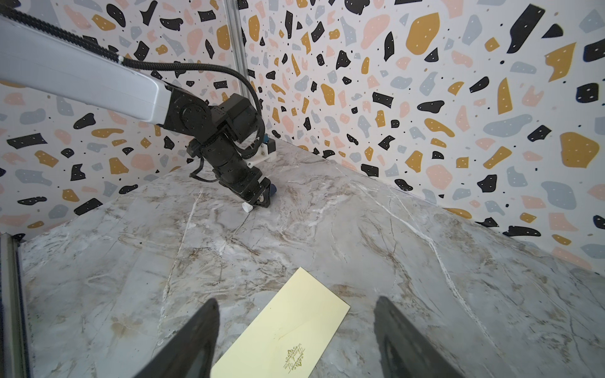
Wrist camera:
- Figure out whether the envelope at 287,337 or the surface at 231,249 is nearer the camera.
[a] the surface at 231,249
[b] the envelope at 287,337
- b
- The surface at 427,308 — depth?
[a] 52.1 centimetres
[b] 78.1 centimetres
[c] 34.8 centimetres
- c
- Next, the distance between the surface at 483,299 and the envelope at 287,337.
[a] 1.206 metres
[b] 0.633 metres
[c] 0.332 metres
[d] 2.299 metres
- c
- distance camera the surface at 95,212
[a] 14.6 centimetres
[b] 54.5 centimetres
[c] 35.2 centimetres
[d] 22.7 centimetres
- b
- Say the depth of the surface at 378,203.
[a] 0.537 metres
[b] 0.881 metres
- a
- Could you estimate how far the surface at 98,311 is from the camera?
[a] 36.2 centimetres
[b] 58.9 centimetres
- a
